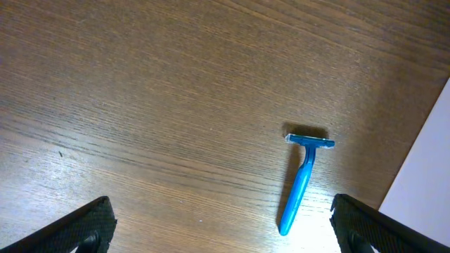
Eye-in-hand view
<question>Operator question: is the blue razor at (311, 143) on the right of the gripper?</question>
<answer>yes</answer>
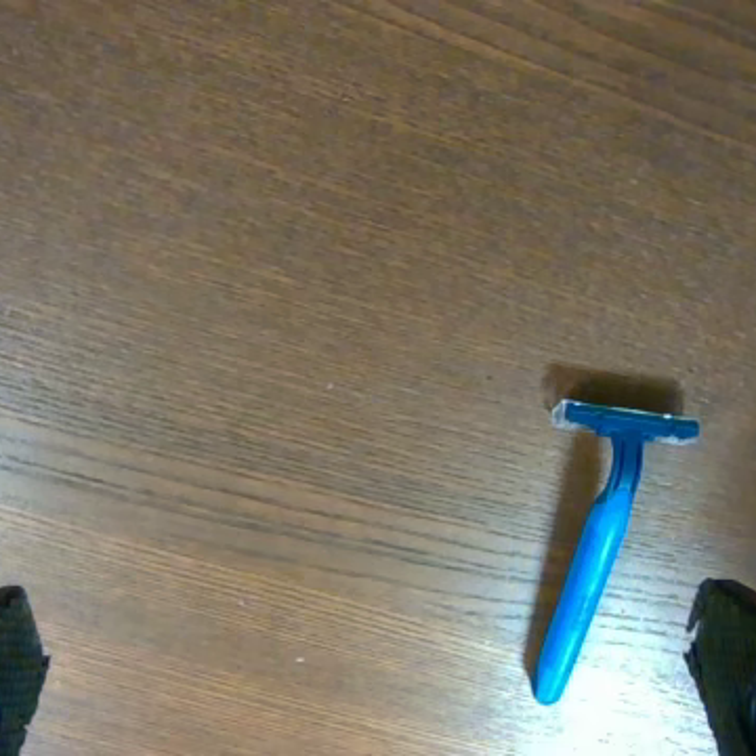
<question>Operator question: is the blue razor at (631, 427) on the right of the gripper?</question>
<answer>yes</answer>
